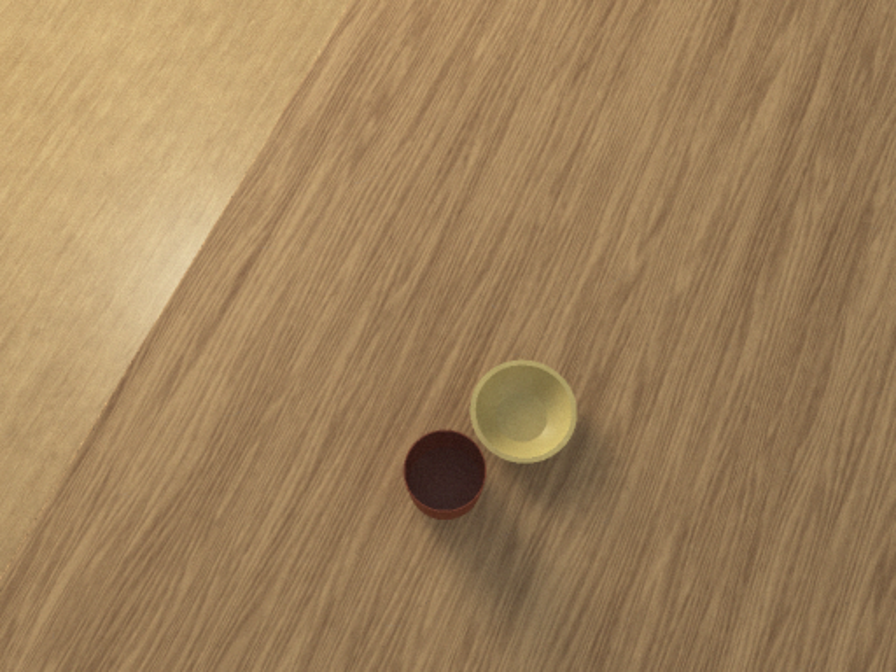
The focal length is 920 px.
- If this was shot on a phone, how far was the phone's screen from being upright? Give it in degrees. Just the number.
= 70
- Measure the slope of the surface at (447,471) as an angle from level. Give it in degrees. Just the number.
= 0
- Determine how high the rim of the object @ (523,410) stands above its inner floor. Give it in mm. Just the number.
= 18
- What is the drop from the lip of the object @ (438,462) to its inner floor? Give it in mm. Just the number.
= 43
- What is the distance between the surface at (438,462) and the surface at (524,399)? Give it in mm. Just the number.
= 83
